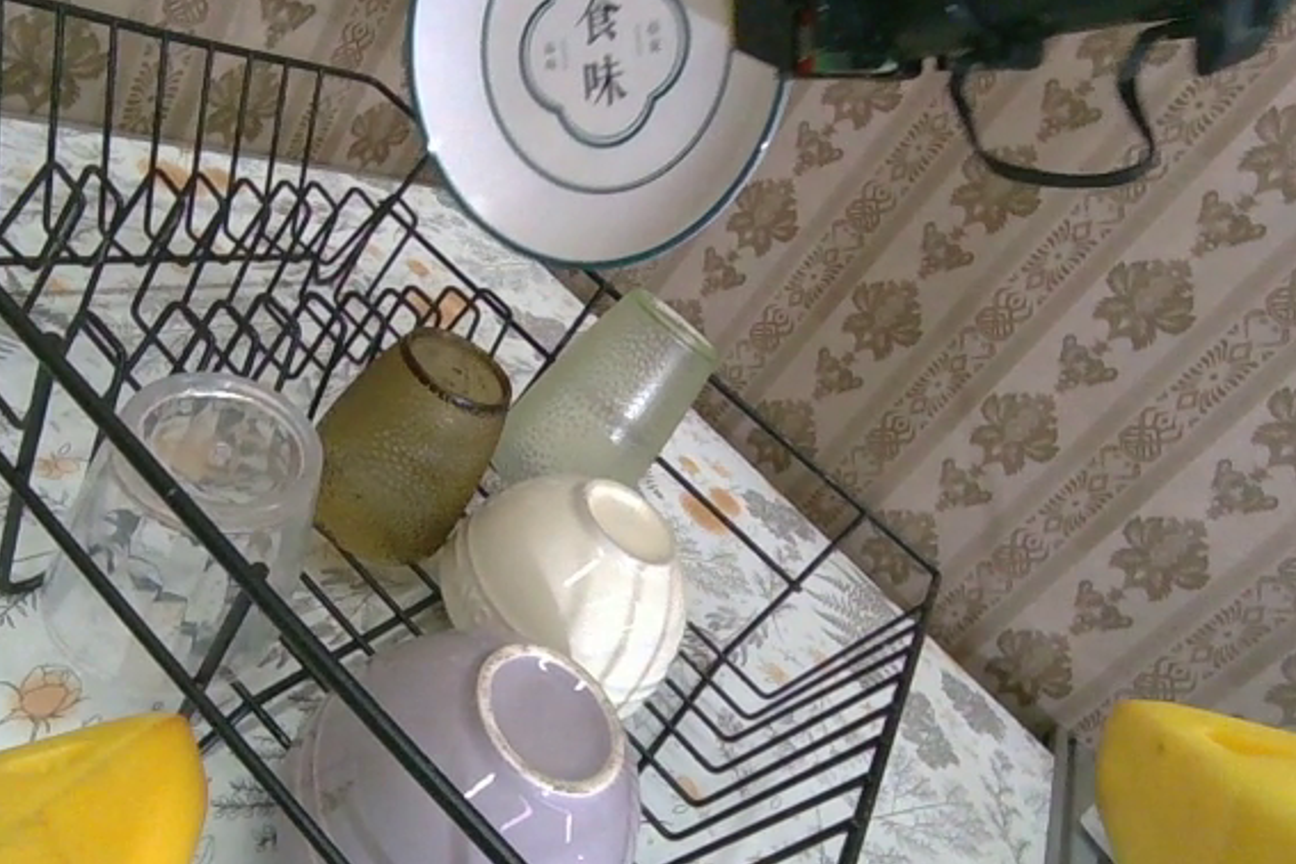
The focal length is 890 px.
In normalised coordinates running from -1 at the right edge to +1 at the left edge, is the amber cup's horizontal coordinate negative or positive?
A. negative
B. positive
=> B
Which half of the photo, right or left, would you crop off to get rid of the part of the lilac bowl at pixel (396, 837)?
A. left
B. right
=> A
